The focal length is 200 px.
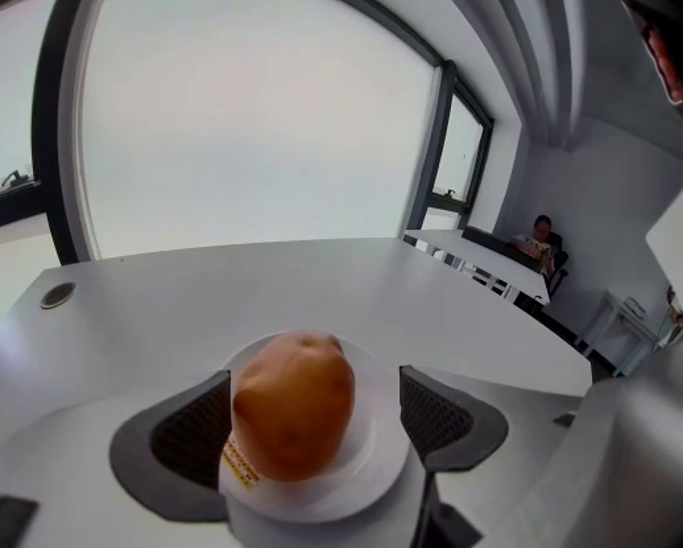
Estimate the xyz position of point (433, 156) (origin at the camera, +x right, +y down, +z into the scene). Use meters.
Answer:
(0.561, -0.699, 1.054)

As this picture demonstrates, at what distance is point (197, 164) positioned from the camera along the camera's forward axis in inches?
19.75

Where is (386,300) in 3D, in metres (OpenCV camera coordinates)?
(0.075, 0.043, 0.322)

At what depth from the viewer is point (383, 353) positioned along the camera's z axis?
22.7 centimetres

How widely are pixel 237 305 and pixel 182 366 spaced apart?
0.104 metres

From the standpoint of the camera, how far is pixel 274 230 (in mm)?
800

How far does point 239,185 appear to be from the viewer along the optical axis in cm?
62.4

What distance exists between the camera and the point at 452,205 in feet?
4.801

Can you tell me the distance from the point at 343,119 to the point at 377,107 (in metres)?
0.221

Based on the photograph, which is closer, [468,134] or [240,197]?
[240,197]

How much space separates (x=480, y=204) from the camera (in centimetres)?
160.4

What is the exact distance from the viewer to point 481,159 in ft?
4.795

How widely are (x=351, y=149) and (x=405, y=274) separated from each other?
27.61 inches

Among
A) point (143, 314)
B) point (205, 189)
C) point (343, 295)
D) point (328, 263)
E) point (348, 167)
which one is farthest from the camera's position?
point (348, 167)

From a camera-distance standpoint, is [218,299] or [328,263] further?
[328,263]

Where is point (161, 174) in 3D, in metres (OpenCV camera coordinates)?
(-0.561, -0.318, 0.444)

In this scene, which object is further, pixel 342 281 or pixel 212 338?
pixel 342 281

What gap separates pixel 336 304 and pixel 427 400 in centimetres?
22.6

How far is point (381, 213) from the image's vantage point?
45.48 inches

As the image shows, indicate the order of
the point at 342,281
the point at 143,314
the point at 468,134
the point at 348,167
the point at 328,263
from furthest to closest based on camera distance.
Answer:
the point at 468,134
the point at 348,167
the point at 328,263
the point at 342,281
the point at 143,314

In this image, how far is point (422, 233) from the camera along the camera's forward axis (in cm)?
85.5

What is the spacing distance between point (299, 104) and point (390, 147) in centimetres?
54.4

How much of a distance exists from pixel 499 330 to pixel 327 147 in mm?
846
